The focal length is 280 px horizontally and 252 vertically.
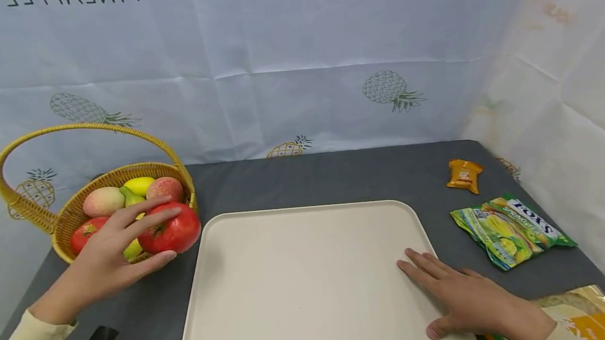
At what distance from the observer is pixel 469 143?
75.8 centimetres

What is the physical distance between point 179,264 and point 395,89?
22.67 inches

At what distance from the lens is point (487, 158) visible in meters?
0.715

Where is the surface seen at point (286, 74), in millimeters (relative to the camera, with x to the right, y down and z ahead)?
(-31, -211, 540)

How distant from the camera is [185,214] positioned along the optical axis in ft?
1.280

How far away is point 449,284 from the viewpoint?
422 mm

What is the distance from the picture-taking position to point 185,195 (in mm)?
621

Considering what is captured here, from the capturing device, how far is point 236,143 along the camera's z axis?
652 mm

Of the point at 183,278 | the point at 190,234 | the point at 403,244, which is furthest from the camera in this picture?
the point at 403,244

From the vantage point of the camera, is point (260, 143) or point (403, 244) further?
point (260, 143)

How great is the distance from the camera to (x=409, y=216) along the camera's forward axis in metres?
0.580

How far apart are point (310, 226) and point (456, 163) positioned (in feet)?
1.303

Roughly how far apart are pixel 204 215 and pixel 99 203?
201 mm

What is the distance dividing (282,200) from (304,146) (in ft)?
0.567

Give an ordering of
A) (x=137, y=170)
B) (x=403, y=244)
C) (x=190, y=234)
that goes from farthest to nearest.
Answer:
1. (x=137, y=170)
2. (x=403, y=244)
3. (x=190, y=234)

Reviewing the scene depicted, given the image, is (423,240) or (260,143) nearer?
(423,240)

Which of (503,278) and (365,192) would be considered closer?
(503,278)

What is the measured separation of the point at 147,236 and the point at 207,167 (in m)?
0.358

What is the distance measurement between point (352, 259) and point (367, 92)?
37.9 centimetres

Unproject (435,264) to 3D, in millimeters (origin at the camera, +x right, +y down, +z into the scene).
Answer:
(223, 175, 493)

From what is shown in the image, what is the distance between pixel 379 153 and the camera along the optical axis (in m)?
0.748

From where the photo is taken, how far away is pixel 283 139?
696mm

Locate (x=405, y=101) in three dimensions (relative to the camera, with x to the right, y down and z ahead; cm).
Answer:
(23.5, -17.4, 63.6)
